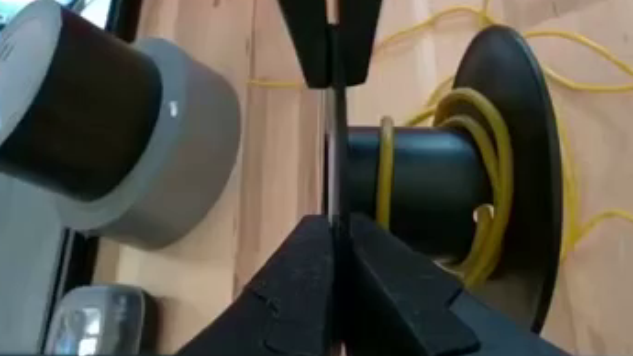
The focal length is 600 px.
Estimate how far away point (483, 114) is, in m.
0.12
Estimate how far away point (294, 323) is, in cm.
6.5
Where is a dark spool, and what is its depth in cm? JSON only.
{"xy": [72, 149], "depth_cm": 33.4}
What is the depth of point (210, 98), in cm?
37.6
